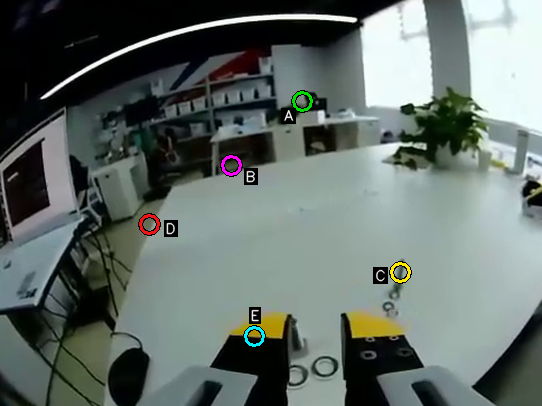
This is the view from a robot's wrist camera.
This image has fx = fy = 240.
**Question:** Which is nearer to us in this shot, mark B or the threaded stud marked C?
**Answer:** The threaded stud marked C.

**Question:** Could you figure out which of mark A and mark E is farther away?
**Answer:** Mark A.

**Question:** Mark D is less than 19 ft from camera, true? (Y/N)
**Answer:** Y.

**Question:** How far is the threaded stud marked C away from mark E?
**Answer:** About 1.0 ft.

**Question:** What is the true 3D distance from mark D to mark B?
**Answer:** About 6.7 ft.

